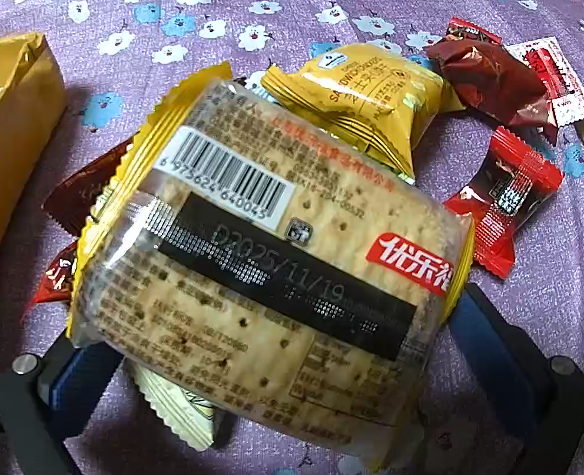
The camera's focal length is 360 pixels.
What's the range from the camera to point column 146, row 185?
2.9 in

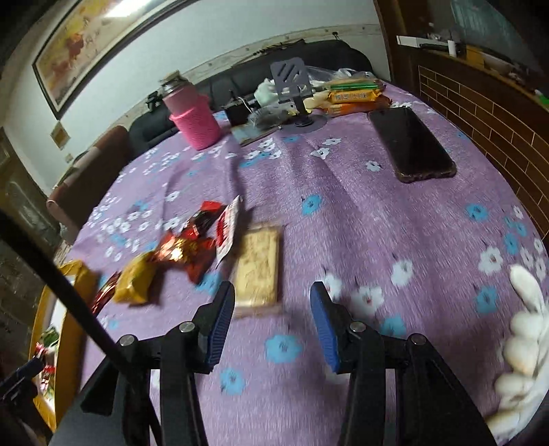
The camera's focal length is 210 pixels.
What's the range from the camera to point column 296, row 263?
6.7 in

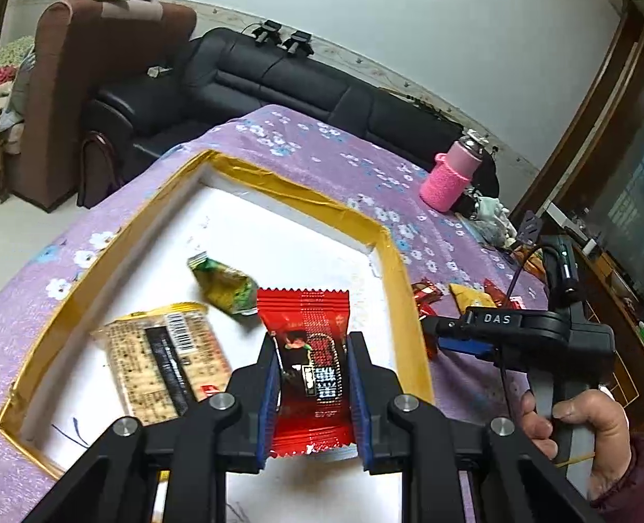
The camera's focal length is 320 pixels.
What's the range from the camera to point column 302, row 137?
23.8 in

